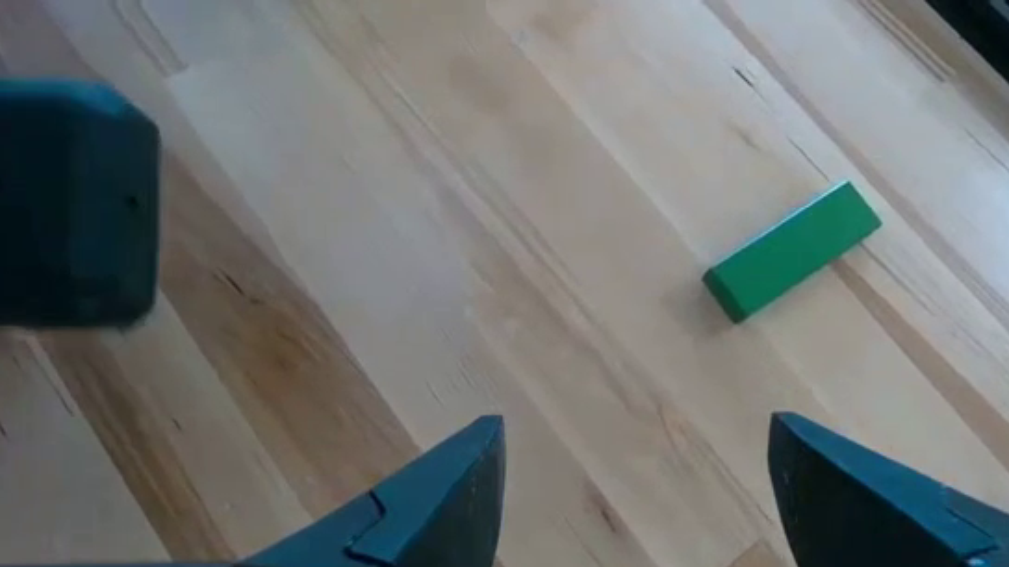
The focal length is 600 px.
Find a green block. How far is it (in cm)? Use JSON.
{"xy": [794, 249], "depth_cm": 24.3}
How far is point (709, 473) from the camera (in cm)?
23.1
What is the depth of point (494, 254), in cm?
24.6
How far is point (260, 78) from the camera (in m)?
0.257
